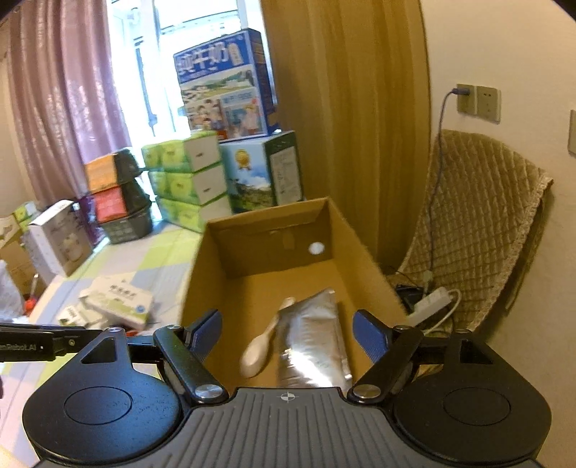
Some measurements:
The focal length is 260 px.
| distance to pixel column 355, row 135 minus distance to pixel column 255, row 445 (m) | 0.704 |
| depth to pixel column 134, row 79 (m) | 1.377 |
| pixel column 329, row 360 camera distance (m) | 0.291 |
| depth at pixel column 393, row 61 (m) | 0.622 |
| pixel column 166, row 242 camera distance (m) | 0.680 |
| spatial distance pixel column 166, row 242 to pixel column 80, row 271 (m) | 0.291 |
